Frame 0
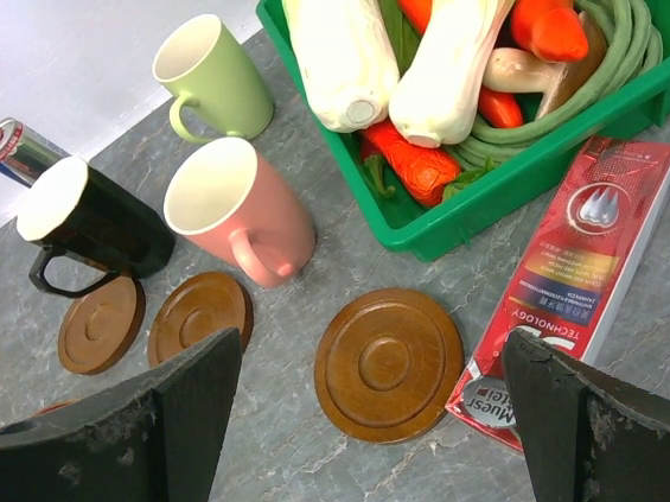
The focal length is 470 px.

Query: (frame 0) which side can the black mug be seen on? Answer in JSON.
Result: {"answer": "left"}
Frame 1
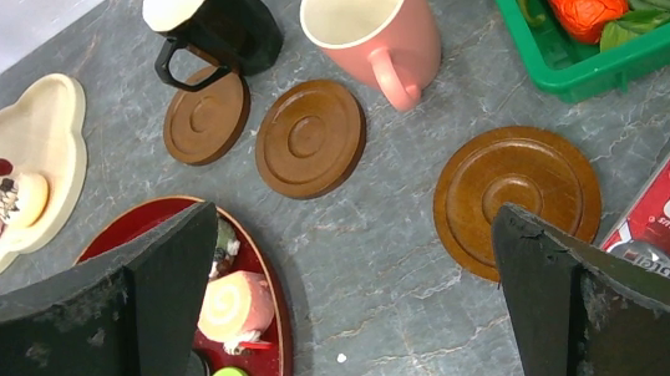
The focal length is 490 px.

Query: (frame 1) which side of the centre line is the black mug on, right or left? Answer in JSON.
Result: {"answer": "left"}
